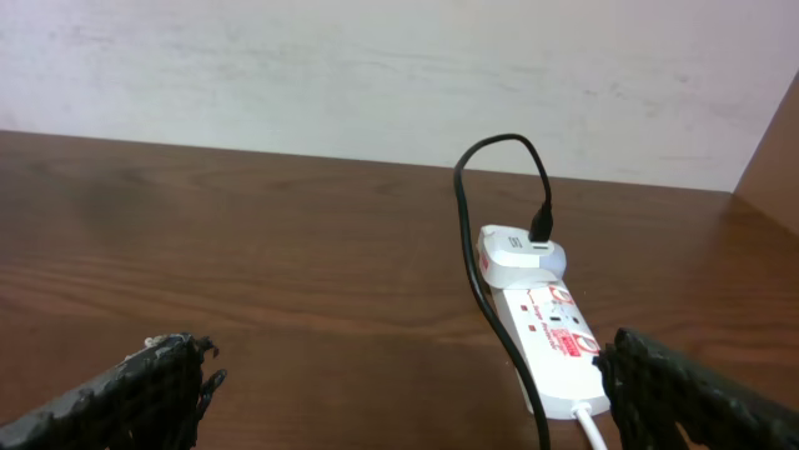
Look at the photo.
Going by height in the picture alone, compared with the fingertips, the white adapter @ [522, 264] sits higher.
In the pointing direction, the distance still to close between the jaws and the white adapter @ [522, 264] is 22 centimeters.
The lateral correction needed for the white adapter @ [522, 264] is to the right.
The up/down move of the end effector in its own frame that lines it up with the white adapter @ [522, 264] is 10 centimeters down.
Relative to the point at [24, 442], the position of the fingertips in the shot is higher.
